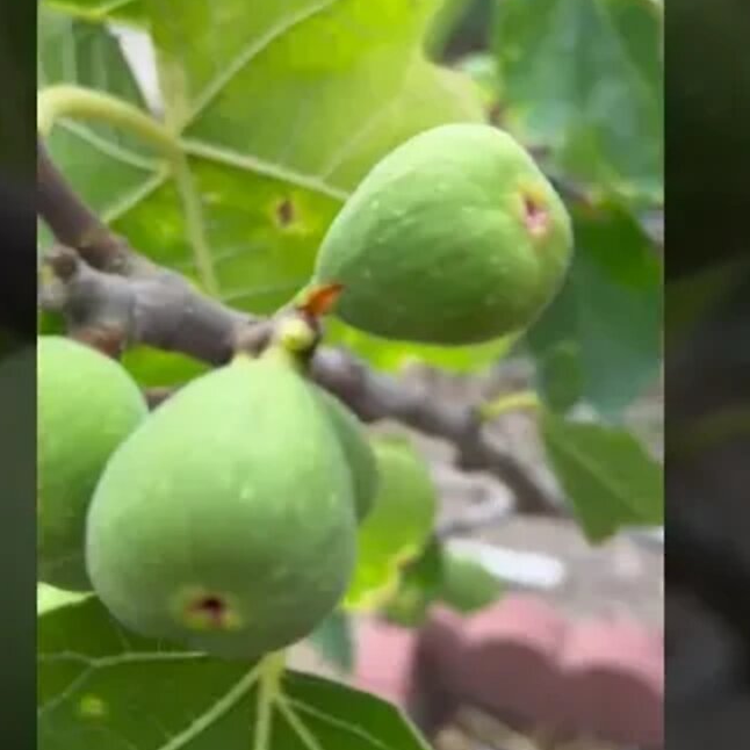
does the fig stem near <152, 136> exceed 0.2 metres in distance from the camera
yes

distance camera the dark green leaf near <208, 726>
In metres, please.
about 0.435 metres

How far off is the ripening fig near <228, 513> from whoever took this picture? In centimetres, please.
about 35.0 centimetres

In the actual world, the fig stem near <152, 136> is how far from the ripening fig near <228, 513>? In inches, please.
about 4.9 inches

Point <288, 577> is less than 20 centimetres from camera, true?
no

